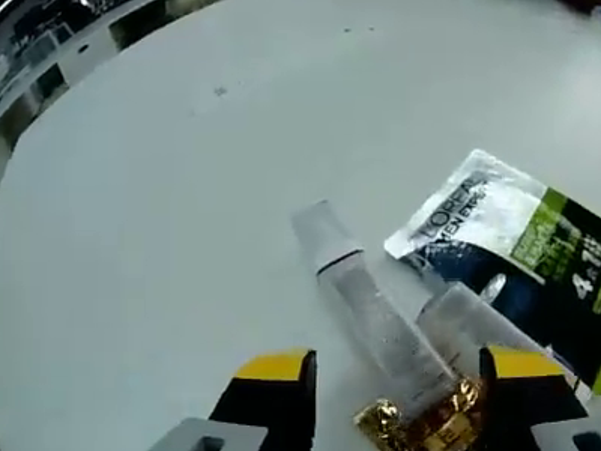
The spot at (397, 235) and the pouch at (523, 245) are 7.9 cm apart.
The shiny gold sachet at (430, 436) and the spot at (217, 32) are 62.9 cm apart.
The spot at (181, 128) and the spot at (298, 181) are 16.6 cm apart.
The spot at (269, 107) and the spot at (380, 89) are 10.9 cm apart.
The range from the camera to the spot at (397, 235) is 18.3 cm.
